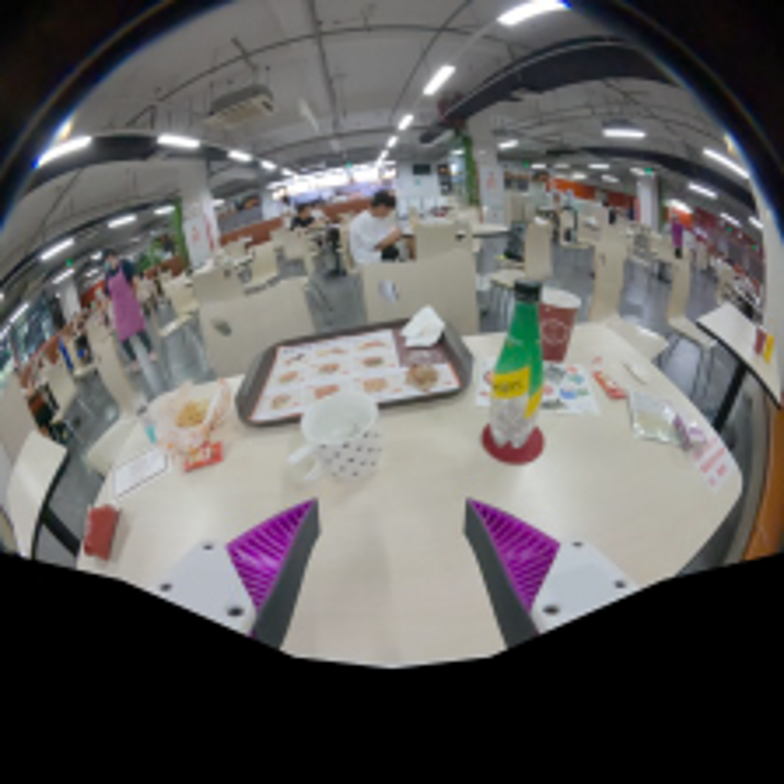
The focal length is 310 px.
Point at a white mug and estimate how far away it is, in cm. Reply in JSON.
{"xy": [344, 446], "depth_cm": 31.7}
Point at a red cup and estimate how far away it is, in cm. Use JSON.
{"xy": [558, 309], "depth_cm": 45.9}
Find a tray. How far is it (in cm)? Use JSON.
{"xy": [456, 351], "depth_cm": 53.9}
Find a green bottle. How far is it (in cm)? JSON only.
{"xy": [519, 379], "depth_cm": 31.5}
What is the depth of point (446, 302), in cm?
85.7
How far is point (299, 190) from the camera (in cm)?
601.4
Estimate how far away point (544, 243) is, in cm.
159.7
